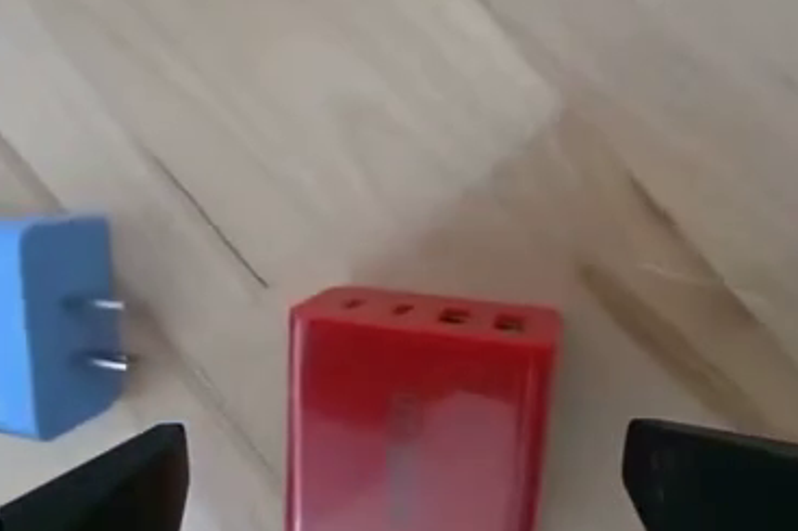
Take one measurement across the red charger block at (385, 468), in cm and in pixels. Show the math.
Real size ≈ 4.3 cm
Edges: (287, 458), (541, 485)
Apparent size = √((541 - 287)² + (485 - 458)²) = 255 px
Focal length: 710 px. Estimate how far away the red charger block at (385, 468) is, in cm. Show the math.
Distance = focal length × real size / apparent size = 710 × 4.3 / 255 = 12.0 cm
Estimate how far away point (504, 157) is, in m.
0.13
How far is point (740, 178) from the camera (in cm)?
11.5
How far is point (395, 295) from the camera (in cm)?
13.7
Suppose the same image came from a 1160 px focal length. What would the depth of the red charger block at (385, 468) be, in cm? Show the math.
Distance = focal length × real size / apparent size = 1160 × 4.3 / 255 = 19.6 cm
